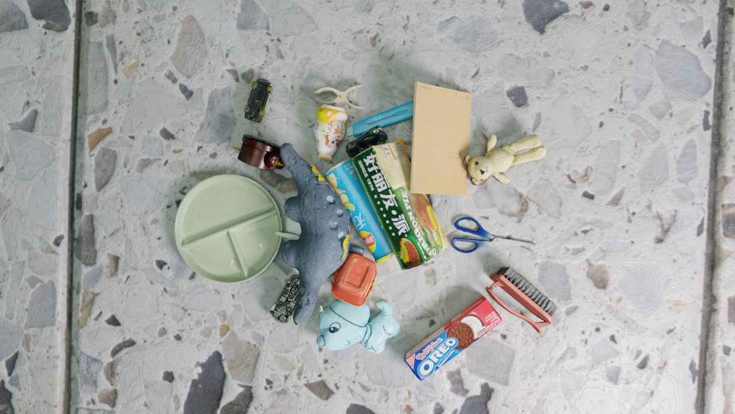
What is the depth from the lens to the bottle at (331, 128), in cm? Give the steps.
Edge pixels: (333, 106), (324, 159)
Real span across the line of sight: about 11.1 cm
Apparent span = sqrt((333 - 324)^2 + (159 - 106)^2) = 54 px
Focal length: about 530 px
Depth = focal length * real span / apparent span = 530 * 11.1 / 54 = 108.9 cm
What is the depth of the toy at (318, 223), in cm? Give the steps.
Edge pixels: (292, 145), (294, 323)
Real span across the line of sight: about 34.7 cm
Apparent span = sqrt((294 - 292)^2 + (323 - 145)^2) = 178 px
Depth = focal length * real span / apparent span = 530 * 34.7 / 178 = 103.3 cm
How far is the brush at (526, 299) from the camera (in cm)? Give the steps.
Edge pixels: (491, 274), (550, 324)
Real span across the line of sight: about 15.3 cm
Apparent span = sqrt((550 - 491)^2 + (324 - 274)^2) = 77 px
Depth = focal length * real span / apparent span = 530 * 15.3 / 77 = 105.3 cm
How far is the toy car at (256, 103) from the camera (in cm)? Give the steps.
Edge pixels: (264, 79), (252, 121)
Real span across the line of sight: about 9.1 cm
Apparent span = sqrt((264 - 252)^2 + (121 - 79)^2) = 44 px
Depth = focal length * real span / apparent span = 530 * 9.1 / 44 = 109.6 cm
